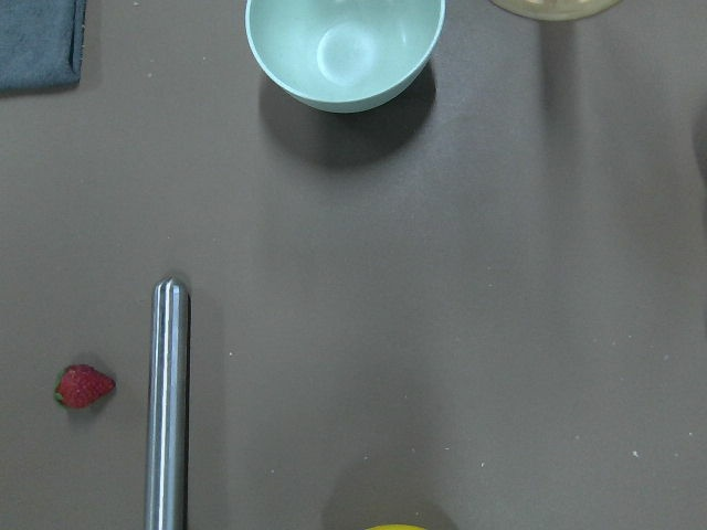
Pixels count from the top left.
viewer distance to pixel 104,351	379 mm
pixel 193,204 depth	390 mm
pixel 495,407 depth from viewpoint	341 mm
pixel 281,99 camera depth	396 mm
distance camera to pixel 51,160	410 mm
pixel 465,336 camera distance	351 mm
